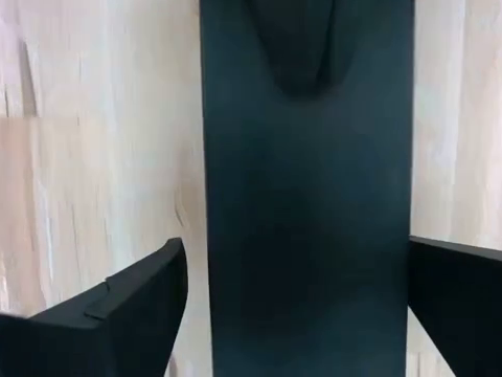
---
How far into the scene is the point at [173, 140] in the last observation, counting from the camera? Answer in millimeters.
The point at [173, 140] in the last observation sits about 131 millimeters away.
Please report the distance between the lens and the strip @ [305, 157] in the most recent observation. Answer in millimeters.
81 millimeters.
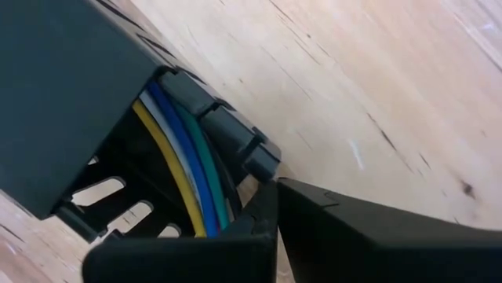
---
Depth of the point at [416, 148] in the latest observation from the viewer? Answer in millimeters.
Depth: 105 millimeters.
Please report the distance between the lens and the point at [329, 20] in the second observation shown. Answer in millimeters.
101 millimeters, roughly.
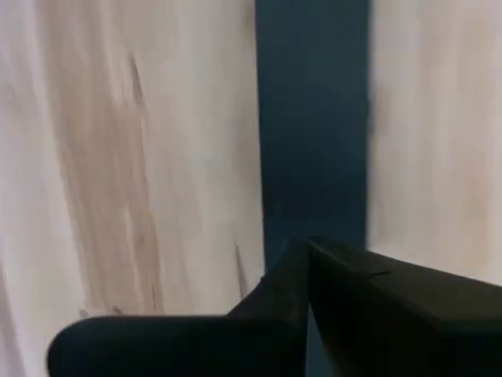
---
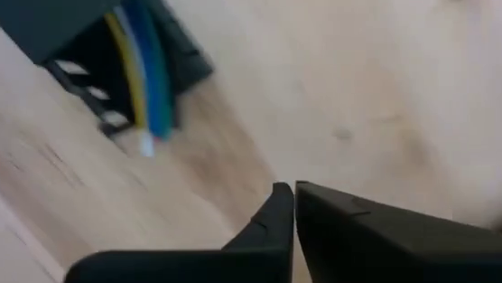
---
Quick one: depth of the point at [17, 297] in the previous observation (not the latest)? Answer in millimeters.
The depth is 232 millimeters.
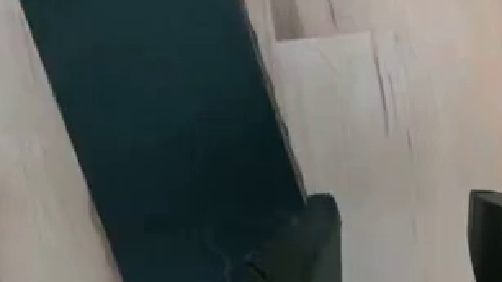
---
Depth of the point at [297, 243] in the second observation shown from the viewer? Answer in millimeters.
Somewhere near 76 millimeters.
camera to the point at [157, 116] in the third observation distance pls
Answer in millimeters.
Roughly 206 millimeters from the viewpoint.
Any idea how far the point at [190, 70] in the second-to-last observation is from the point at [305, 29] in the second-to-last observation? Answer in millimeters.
About 68 millimeters.
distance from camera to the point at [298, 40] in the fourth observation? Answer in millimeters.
I'd estimate 165 millimeters.
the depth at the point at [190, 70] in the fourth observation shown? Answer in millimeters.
The camera is 163 millimeters from the point at [190, 70] in the fourth observation shown.
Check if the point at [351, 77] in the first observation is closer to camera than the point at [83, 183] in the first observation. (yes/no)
Yes.
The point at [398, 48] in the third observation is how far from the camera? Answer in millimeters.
Estimated at 189 millimeters.
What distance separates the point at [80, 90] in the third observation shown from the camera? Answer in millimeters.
Approximately 207 millimeters.
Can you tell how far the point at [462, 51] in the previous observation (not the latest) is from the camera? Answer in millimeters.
Approximately 174 millimeters.
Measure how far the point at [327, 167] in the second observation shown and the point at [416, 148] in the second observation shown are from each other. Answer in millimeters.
Straight line: 38 millimeters.
